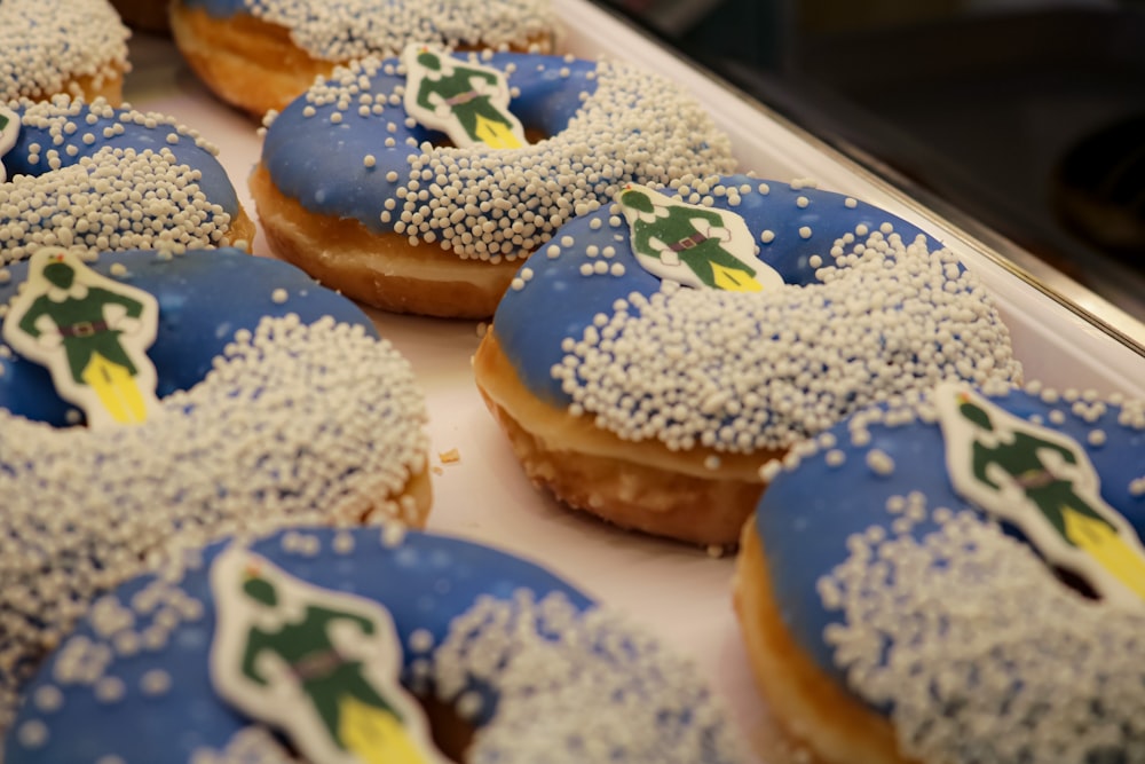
Along the viewing direction, how far away is the donut at (717, 354)? Tell me briefly.
Answer: It's 12.4 in away.
Of pixel (208, 585) and the blue icing at (590, 296), which lies nearer to the camera? Tell me briefly.
Answer: Pixel (208, 585) is closer.
Given 30 in, is the white fondant decoration at (694, 243) nearer the camera than that? Write 1 for yes and 0 for no.
Answer: 1
What's the distance to pixel (276, 408) from the camera position? Tell me briefly.
Answer: 11.8 in, roughly.
Would you say pixel (837, 391) sits under 30 in away from the camera? Write 1 for yes and 0 for no.
Answer: 1
Report the depth value at pixel (348, 430). Tell me briefly.
Answer: 11.8 in.
